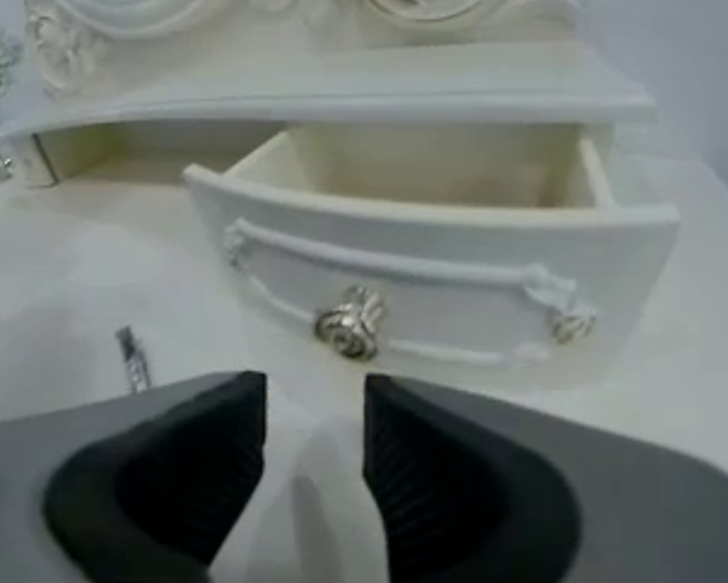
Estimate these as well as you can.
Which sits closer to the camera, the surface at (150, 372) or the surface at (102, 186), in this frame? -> surface at (150, 372)
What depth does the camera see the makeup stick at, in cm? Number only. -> 17.1
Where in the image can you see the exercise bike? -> No exercise bike visible.
